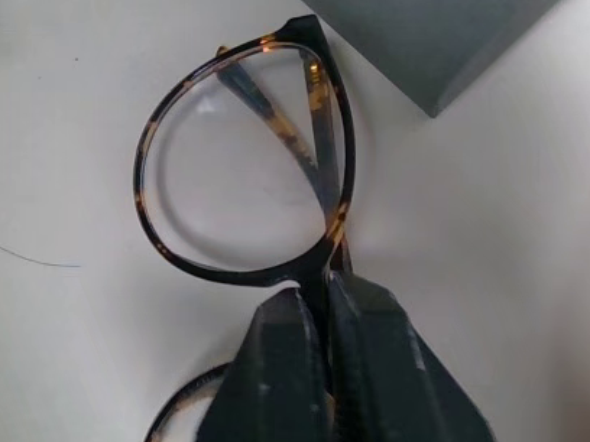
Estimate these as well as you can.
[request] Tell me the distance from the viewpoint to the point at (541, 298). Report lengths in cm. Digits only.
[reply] 12.5
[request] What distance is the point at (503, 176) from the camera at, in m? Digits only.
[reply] 0.134
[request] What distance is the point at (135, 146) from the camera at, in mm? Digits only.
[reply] 132
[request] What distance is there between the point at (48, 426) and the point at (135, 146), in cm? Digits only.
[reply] 6.5
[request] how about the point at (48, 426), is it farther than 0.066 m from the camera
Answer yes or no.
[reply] yes
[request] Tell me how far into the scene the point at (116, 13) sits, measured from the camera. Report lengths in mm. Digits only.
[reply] 144
